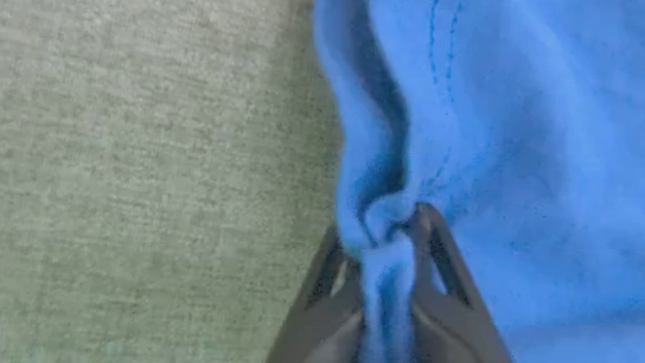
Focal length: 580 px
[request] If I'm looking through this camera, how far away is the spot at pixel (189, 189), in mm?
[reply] 108 mm.
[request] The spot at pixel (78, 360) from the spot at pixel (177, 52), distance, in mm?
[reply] 58 mm.
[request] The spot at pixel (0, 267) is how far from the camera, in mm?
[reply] 100 mm.
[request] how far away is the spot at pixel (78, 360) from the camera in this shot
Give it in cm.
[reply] 10.6 cm.
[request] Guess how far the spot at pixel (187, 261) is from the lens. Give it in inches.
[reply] 4.3 in.
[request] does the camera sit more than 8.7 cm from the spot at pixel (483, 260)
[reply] Yes.
